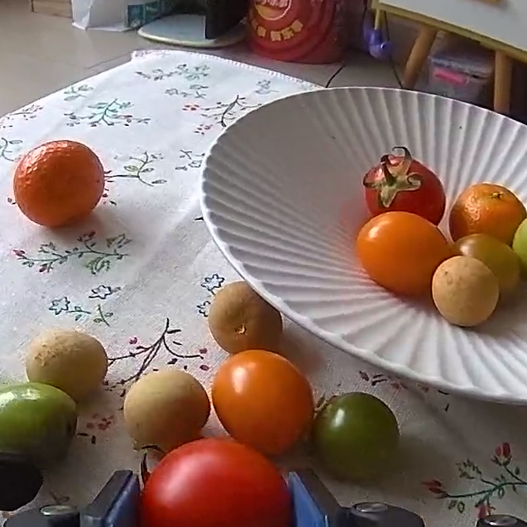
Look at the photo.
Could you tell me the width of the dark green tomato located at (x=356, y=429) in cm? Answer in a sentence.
The dark green tomato located at (x=356, y=429) is roughly 2.7 centimetres across.
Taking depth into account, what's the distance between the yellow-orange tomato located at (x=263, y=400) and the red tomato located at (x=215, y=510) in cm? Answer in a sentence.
A straight line from the yellow-orange tomato located at (x=263, y=400) to the red tomato located at (x=215, y=510) would be 5.5 centimetres long.
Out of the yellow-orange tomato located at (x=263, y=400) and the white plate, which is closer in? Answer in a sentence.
Of the white plate and the yellow-orange tomato located at (x=263, y=400), the one nearer the lens is the yellow-orange tomato.
